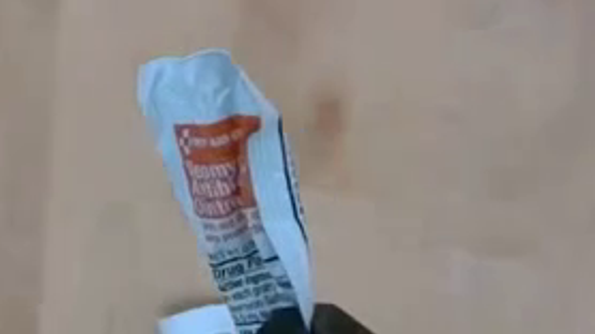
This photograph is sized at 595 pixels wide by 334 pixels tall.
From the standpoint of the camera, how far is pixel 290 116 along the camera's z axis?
0.181 metres

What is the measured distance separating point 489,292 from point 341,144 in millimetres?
59

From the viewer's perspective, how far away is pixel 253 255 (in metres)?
0.104

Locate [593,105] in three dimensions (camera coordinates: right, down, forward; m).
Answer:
(0.075, -0.015, 0.186)

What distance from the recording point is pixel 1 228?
0.594 feet

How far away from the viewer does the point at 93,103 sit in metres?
0.176

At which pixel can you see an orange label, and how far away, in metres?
(232, 189), 0.102 metres

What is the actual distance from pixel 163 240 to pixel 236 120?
9.2 centimetres

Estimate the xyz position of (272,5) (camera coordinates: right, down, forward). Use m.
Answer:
(-0.007, -0.040, 0.175)

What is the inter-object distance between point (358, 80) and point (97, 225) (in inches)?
3.10

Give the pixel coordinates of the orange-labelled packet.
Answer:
(257,313)

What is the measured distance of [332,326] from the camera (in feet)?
0.311

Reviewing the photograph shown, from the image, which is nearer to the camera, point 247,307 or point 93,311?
point 247,307

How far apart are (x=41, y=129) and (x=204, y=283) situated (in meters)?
0.060

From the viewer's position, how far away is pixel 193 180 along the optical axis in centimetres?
10.3

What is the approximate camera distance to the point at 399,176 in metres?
0.186

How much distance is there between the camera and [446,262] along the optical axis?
19.1 cm
